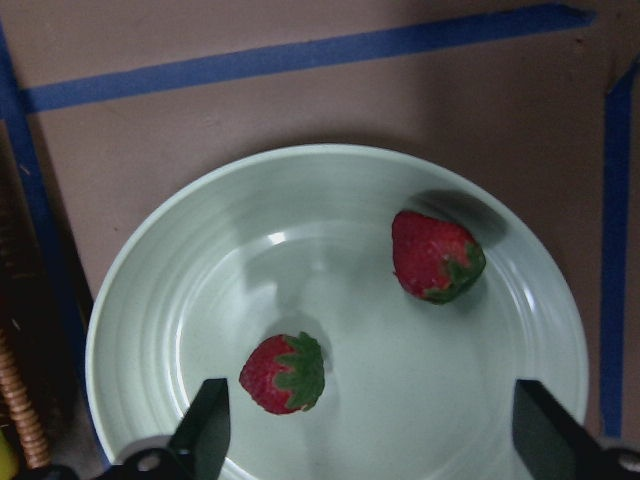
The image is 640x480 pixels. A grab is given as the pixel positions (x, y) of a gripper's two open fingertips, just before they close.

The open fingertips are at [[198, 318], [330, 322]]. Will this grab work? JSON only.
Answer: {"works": false, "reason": "slips"}

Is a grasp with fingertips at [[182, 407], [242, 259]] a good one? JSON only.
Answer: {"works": false, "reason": "misses"}

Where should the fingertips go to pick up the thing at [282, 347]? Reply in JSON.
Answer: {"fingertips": [[233, 410], [338, 316]]}

